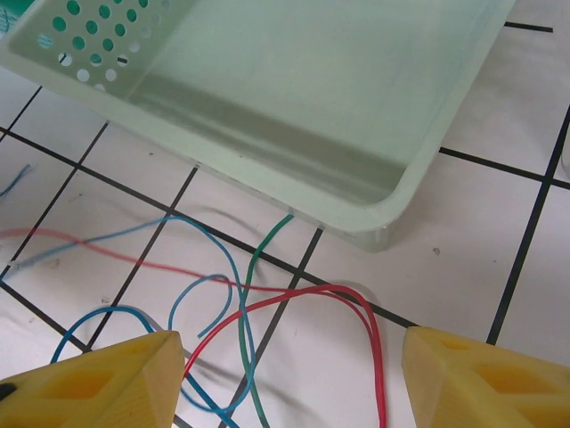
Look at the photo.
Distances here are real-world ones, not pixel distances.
Distance from the point at (274, 279) to the point at (544, 352)? Round it. Answer: Close to 13 cm.
Am I right that the point at (133, 330) is closer to the camera than the point at (544, 352), or not? Return a boolean. Answer: False
Distance of the point at (480, 82) from the lens? Round it. Answer: I'd estimate 21 cm.
Looking at this photo, what's the depth of the point at (496, 342)? Round it. Answer: I'd estimate 16 cm.
